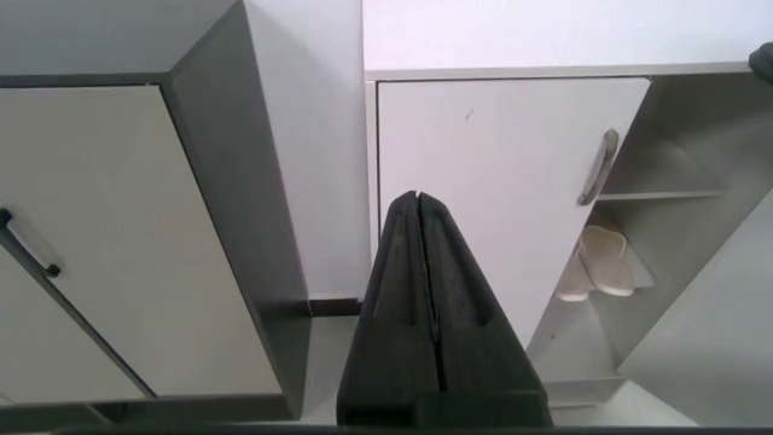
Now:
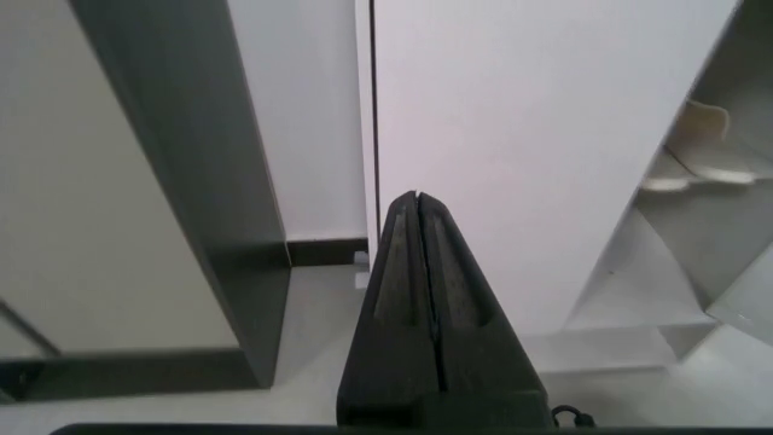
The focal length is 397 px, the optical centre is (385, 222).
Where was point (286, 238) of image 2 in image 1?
[309, 297]
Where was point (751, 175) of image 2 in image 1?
[631, 290]
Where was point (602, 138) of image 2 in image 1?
[517, 286]
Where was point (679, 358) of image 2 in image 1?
[604, 400]
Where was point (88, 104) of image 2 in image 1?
[214, 273]
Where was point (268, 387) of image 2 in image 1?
[298, 418]
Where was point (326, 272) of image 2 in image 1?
[339, 322]
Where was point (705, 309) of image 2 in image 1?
[616, 368]
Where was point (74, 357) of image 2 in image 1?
[165, 398]
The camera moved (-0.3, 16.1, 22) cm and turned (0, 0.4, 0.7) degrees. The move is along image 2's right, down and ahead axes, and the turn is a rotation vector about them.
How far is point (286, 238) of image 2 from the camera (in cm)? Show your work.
In image 1: (309, 297)
Lens distortion: small
Without the rotation = (309, 297) rotated by (0, -0.4, -0.7) degrees = (307, 298)
Shift in y = 298 − 238 = 60 px
Pixels from centre = 298 − 222 = 76 px
Depth = (focal length × move down − pixels from centre × move ahead) ÷ shift = (397 × 16.1 − 76 × 22) ÷ 60 = (6391.7 − 1672) ÷ 60 = 4719.7 ÷ 60 = 78.7 cm
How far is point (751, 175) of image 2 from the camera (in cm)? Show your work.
In image 1: (631, 290)
Lens distortion: small
Without the rotation = (631, 290) rotated by (0, -0.4, -0.7) degrees = (628, 287)
Shift in x = 628 − 751 = -123 px
Pixels from centre = 628 − 385 = 243 px
Depth = (focal length × move right − pixels from centre × move ahead) ÷ shift = (397 × (-0.3) − 243 × 22) ÷ (-123) = (-119.1 − 5346) ÷ (-123) = -5465.1 ÷ (-123) = 44.4 cm
